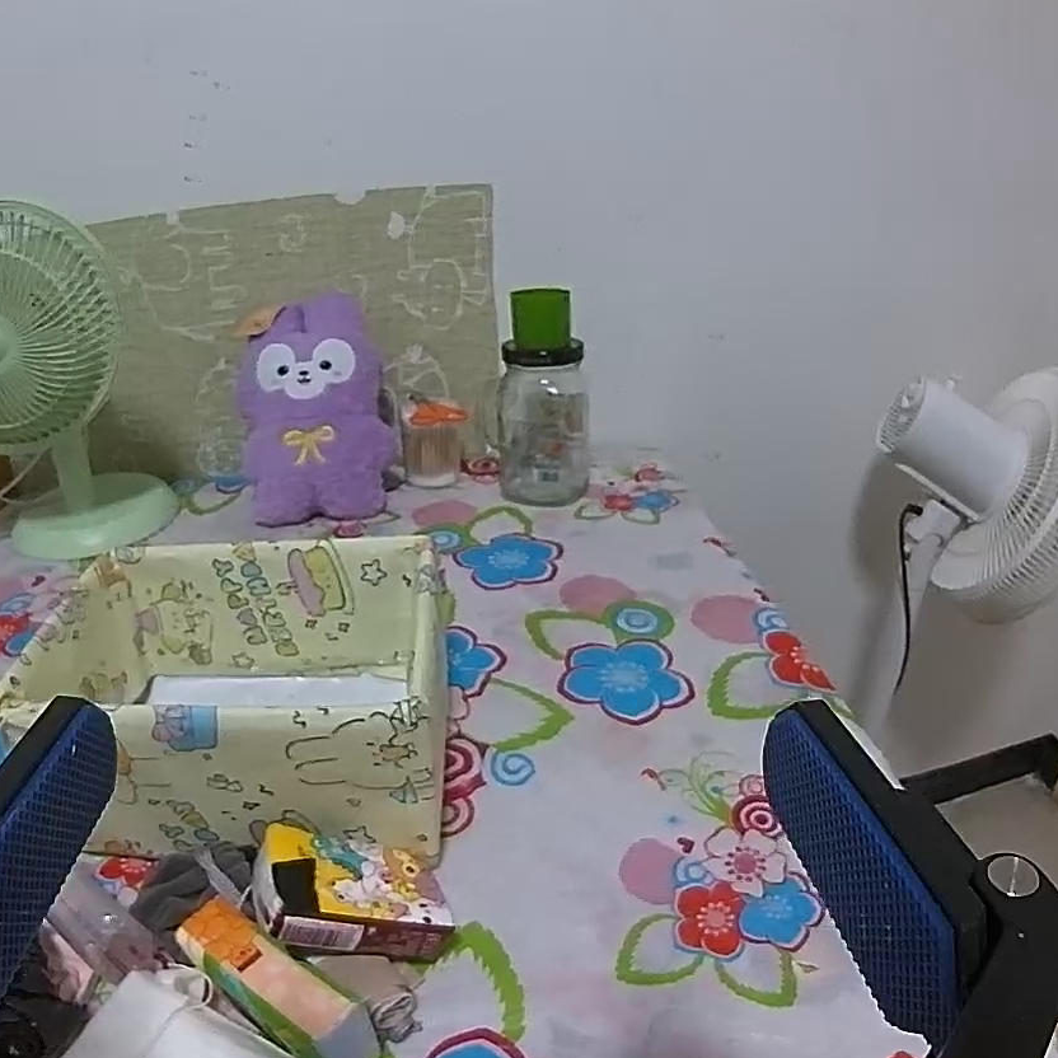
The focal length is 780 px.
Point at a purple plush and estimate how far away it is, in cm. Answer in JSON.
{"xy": [319, 445], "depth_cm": 67.2}
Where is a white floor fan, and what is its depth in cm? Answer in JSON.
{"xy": [1019, 474], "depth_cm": 63.0}
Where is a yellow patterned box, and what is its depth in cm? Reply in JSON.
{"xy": [270, 680], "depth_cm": 44.7}
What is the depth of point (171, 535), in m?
0.69
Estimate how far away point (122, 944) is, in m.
0.25
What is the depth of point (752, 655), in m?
0.45
